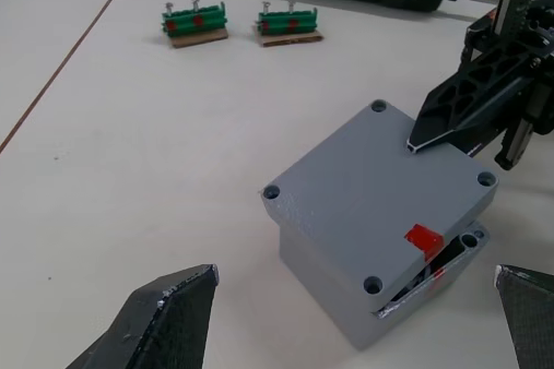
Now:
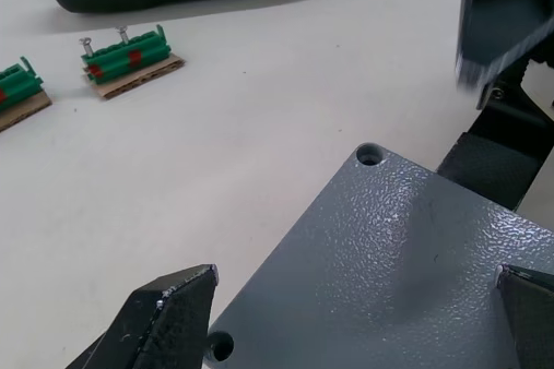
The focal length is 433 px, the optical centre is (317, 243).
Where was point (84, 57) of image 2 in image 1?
[260, 14]
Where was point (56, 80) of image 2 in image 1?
[236, 23]
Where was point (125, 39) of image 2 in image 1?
[290, 10]
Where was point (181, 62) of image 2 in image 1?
[321, 38]
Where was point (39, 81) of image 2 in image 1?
[225, 20]
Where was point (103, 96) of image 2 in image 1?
[262, 44]
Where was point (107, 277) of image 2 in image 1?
[238, 152]
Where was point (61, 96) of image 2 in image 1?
[236, 35]
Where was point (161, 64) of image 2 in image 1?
[307, 35]
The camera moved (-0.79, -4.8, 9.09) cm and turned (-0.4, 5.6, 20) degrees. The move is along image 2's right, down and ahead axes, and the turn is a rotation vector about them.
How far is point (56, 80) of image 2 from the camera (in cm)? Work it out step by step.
Match in image 1: (236, 23)
Lens distortion: small
Without the rotation = (236, 23) rotated by (0.4, -5.6, -20) degrees = (117, 62)
Parallax in x = 117 - 56 = 61 px
Pixels from centre = 117 - 317 = -200 px
Depth = (focal length * move right - pixels from centre * move ahead) / parallax = (433 * (-0.79) - (-200) * 9.09) / 61 = (-342.07 - (-1818)) / 61 = 1475.93 / 61 = 24.2 cm
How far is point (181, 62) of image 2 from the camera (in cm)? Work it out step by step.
Match in image 1: (321, 38)
Lens distortion: small
Without the rotation = (321, 38) rotated by (0.4, -5.6, -20) degrees = (207, 50)
Parallax in x = 207 - 181 = 26 px
Pixels from centre = 207 - 317 = -110 px
Depth = (focal length * move right - pixels from centre * move ahead) / parallax = (433 * (-0.79) - (-110) * 9.09) / 26 = (-342.07 - (-999.9)) / 26 = 657.83 / 26 = 25.3 cm
